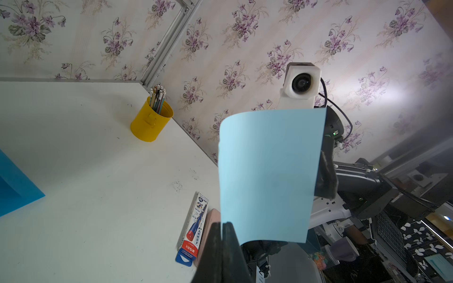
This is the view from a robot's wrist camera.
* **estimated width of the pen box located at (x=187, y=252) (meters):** 0.052
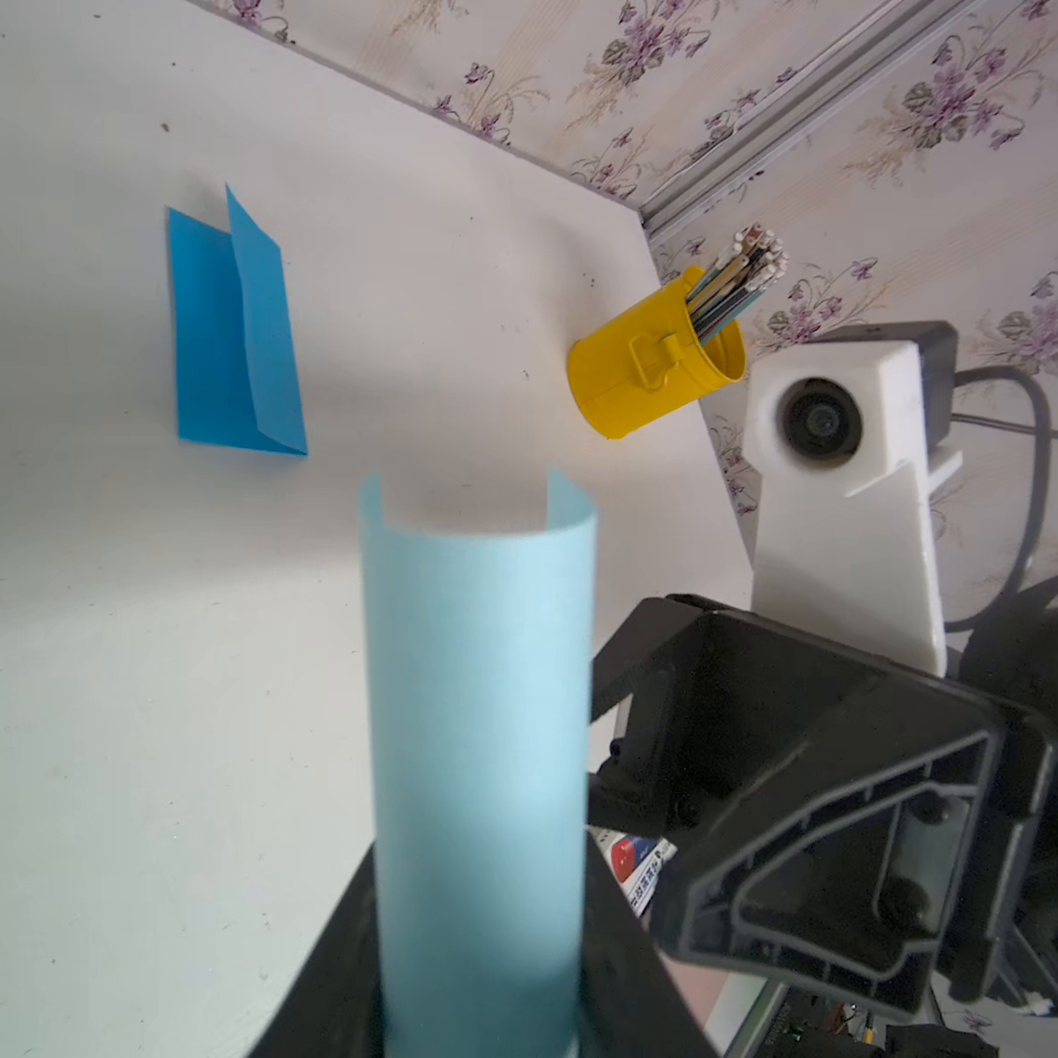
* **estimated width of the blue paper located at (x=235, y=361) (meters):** 0.058
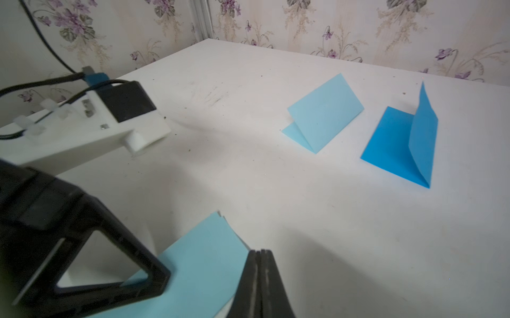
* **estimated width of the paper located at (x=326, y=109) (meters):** 0.063
